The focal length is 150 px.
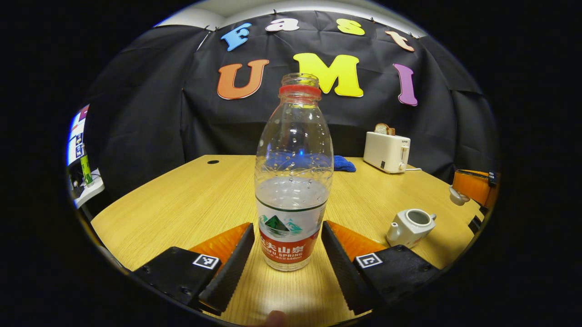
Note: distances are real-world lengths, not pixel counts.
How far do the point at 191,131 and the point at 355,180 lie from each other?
83.6 centimetres

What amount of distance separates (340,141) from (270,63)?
56.8 centimetres

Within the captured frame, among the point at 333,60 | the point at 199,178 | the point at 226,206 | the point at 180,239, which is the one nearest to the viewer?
the point at 180,239

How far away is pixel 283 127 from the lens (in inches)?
3.48

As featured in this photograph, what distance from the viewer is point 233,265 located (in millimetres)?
72

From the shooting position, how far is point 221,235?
0.105 m

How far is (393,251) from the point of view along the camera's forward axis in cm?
6.2

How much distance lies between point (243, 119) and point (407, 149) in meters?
0.708

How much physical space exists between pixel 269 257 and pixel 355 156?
0.647m

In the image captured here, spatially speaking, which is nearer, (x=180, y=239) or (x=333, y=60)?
(x=180, y=239)

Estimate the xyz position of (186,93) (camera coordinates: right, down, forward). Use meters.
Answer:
(-0.613, -0.486, 0.588)

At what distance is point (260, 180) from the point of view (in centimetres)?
9.9

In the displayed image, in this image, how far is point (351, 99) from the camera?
0.555 meters

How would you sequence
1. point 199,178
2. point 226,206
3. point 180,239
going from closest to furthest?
point 180,239 < point 226,206 < point 199,178

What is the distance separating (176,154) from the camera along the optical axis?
2.079ft

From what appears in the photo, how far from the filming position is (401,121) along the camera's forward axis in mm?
567

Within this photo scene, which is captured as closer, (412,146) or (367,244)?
(367,244)

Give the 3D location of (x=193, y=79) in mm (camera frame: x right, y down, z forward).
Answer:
(-573, -586, 570)

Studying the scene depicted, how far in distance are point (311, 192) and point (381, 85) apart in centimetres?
78.1

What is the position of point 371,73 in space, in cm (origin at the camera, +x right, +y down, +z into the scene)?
(41.3, -53.4, 50.1)

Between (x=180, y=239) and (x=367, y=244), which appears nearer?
(x=367, y=244)

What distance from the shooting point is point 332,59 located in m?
0.500

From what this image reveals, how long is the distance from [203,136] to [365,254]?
0.840 meters
